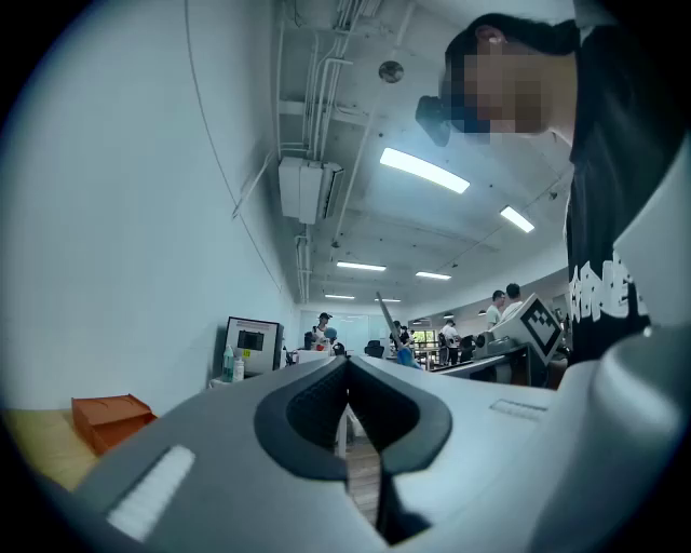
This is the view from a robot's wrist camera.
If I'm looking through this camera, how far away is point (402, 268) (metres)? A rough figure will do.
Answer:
Approximately 5.2 meters
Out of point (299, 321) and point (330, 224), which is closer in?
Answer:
Point (330, 224)
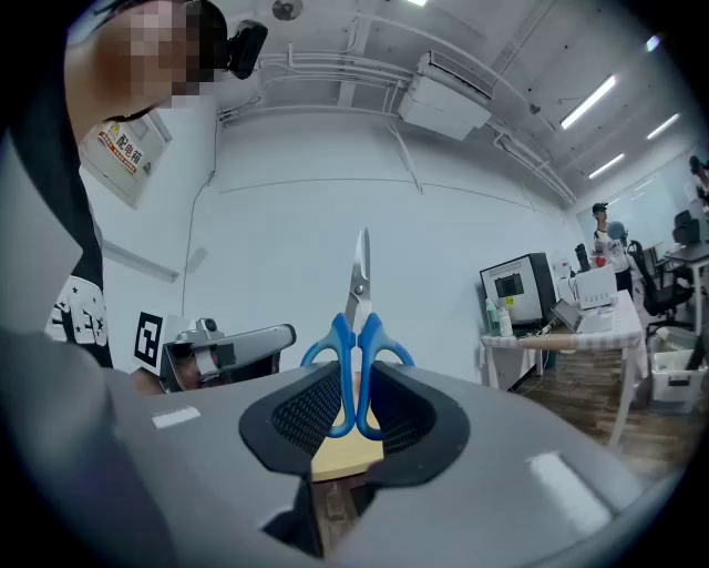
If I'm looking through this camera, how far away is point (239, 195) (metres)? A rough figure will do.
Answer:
Approximately 1.0 meters
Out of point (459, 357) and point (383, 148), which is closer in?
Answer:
Point (459, 357)
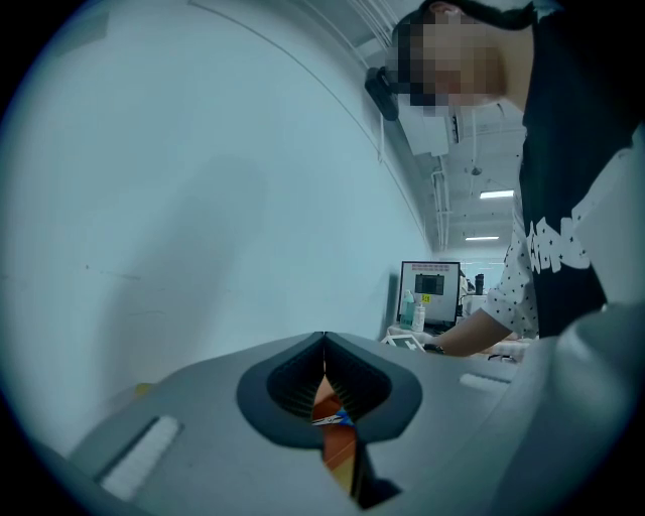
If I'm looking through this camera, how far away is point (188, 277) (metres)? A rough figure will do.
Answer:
Approximately 0.3 meters
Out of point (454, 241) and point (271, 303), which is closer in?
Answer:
Point (271, 303)
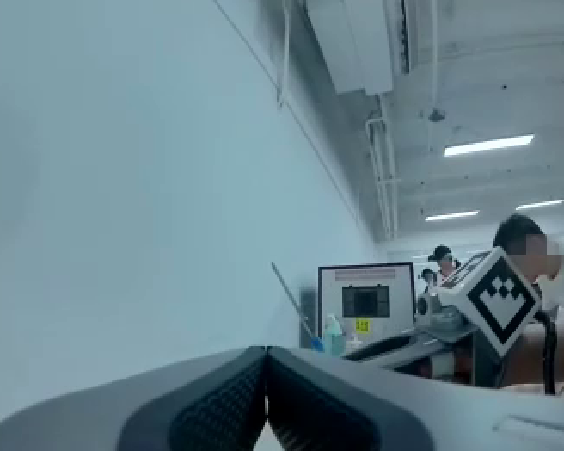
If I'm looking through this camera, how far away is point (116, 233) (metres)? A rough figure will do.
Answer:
Approximately 0.4 meters
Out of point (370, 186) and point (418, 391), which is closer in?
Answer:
Point (418, 391)
